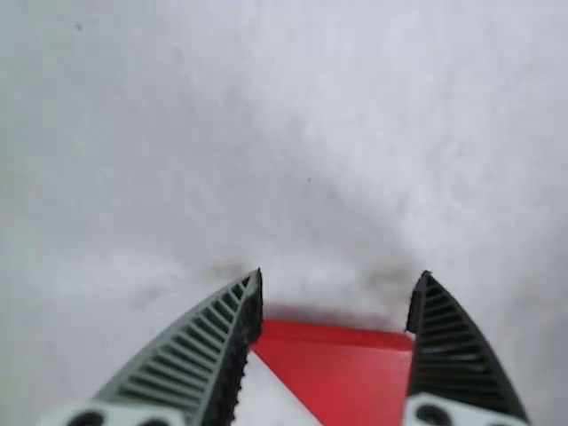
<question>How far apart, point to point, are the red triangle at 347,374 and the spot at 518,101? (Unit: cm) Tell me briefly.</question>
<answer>The distance is about 9.1 cm.</answer>
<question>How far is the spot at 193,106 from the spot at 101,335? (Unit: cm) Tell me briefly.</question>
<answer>approx 7.8 cm</answer>
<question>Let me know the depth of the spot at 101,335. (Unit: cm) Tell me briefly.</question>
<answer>It's roughly 12.8 cm from the lens.</answer>
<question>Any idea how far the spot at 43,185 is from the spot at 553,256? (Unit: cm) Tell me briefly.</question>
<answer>I get 15.1 cm.</answer>
